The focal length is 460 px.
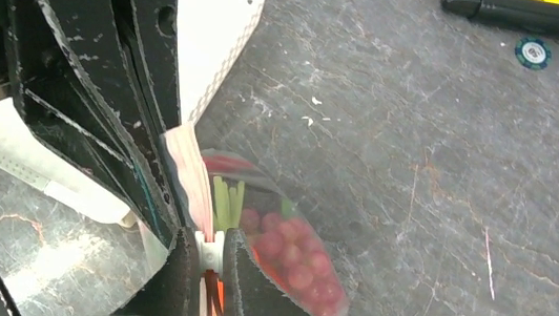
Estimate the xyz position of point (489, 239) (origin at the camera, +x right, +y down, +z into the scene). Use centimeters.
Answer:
(20.2, 8.1, 46.8)

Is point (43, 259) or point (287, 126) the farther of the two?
point (287, 126)

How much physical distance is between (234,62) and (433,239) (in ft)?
0.880

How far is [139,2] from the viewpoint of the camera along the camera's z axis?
0.426 ft

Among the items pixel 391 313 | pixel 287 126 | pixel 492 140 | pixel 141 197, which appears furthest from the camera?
pixel 492 140

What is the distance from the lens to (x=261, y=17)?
1.685 feet

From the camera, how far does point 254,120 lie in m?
0.468

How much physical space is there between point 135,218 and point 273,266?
134 mm

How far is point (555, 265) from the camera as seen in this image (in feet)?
1.544

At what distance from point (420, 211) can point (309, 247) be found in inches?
4.87

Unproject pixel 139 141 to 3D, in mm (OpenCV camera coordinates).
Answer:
(-45, -5, 142)

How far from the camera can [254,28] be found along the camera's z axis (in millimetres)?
507

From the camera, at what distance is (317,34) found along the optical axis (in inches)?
20.40

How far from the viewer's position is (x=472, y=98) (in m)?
0.523

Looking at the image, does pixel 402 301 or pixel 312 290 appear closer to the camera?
pixel 312 290

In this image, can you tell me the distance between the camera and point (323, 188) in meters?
0.456

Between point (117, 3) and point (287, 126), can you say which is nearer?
point (117, 3)

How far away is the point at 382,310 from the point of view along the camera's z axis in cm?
42.4

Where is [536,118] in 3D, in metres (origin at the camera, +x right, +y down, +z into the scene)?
(0.272, -0.041, 0.528)

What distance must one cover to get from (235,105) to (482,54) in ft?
0.941

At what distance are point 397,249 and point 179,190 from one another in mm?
340

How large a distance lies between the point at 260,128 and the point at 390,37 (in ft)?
0.616

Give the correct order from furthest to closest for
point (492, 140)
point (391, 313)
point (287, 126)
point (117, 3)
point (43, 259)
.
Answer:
point (492, 140) > point (287, 126) > point (391, 313) > point (43, 259) > point (117, 3)
